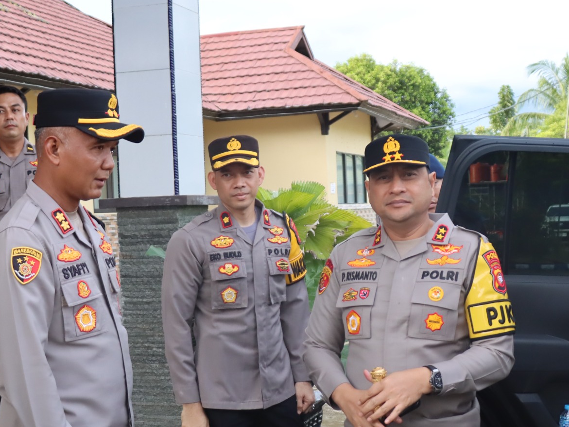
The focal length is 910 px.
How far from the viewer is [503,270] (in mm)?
3285

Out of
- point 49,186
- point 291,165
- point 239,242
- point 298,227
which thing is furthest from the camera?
point 291,165

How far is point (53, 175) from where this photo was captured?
2.51 m

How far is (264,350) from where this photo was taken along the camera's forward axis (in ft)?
11.7

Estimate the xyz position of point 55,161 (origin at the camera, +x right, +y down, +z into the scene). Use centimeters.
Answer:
(-62, -14, 250)

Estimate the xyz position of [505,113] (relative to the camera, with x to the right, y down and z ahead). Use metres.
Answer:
(11.61, -5.22, 48.42)

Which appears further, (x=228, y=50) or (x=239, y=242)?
(x=228, y=50)

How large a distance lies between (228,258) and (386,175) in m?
0.94

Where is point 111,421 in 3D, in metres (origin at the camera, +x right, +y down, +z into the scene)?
(-0.48, 0.58, 2.51)

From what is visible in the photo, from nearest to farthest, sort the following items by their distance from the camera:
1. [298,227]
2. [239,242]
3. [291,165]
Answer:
[239,242]
[298,227]
[291,165]

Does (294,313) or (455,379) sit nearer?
(455,379)

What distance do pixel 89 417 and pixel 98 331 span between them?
232mm

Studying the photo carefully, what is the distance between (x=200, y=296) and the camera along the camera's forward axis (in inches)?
143

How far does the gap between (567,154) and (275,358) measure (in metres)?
1.34

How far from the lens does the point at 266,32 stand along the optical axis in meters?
21.0

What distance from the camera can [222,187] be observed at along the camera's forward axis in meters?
3.62

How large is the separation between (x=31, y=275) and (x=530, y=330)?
5.77 ft

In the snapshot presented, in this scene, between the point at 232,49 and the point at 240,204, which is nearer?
the point at 240,204

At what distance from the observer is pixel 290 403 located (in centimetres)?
362

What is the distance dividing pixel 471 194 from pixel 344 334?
0.74 meters

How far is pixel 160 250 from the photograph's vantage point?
4.67 m

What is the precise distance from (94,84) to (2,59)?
169 centimetres

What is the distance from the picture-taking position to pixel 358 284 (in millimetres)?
2914
